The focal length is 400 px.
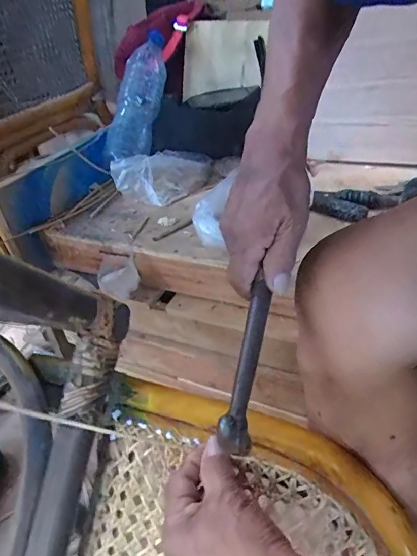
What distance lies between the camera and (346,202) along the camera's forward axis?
559mm

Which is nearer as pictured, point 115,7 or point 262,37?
point 262,37

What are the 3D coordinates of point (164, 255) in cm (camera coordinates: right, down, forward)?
(-5.9, -3.0, 53.2)

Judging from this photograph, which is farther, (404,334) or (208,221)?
(208,221)

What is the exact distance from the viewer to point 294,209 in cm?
29.8

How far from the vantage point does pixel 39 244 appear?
603mm

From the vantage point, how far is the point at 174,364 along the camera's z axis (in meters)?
0.594

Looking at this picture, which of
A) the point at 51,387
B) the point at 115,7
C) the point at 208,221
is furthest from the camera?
the point at 115,7

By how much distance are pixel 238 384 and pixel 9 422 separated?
58.0 cm

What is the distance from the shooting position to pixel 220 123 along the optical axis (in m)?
0.747

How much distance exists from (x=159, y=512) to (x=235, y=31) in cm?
84.0

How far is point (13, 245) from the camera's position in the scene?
0.572 metres

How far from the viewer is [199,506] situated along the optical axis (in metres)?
0.265

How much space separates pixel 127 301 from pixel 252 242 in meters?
0.310

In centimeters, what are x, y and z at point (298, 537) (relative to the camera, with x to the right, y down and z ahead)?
(6.6, 19.2, 29.4)

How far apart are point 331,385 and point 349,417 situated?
27 mm

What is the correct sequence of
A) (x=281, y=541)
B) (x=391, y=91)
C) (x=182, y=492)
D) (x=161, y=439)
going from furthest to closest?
1. (x=391, y=91)
2. (x=161, y=439)
3. (x=182, y=492)
4. (x=281, y=541)

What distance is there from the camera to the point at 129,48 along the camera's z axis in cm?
84.6

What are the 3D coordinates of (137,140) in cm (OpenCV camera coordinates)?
(-12.7, -24.7, 72.2)

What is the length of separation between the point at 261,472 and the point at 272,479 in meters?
0.010

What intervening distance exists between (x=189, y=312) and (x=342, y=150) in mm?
399

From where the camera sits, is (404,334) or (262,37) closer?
(404,334)

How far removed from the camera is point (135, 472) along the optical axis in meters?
0.328
